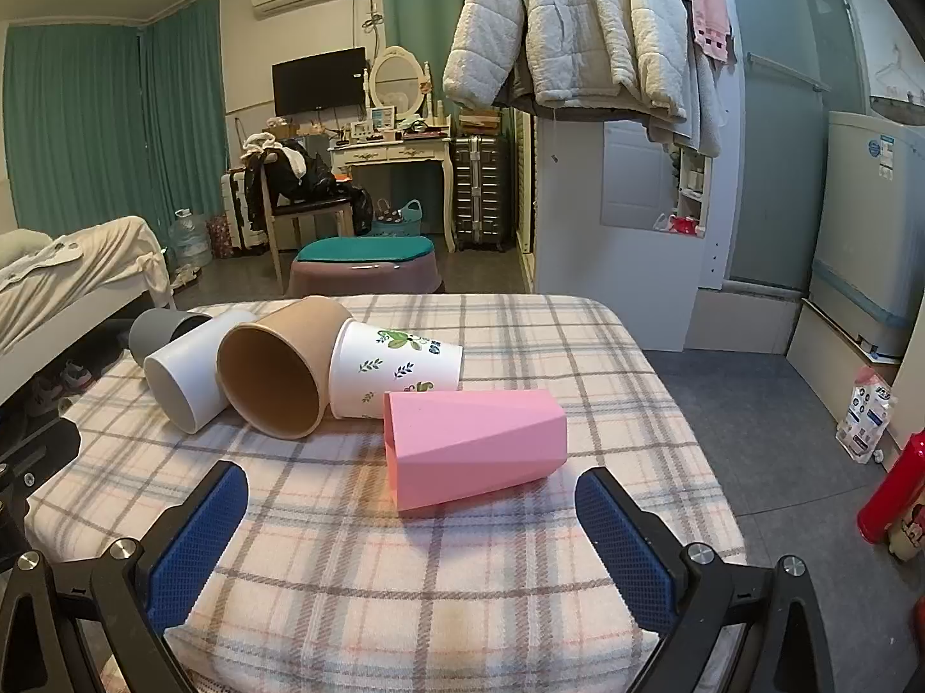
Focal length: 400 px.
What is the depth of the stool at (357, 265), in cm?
86.6
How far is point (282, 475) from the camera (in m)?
0.239
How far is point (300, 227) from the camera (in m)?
2.422
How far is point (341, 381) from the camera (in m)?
0.239
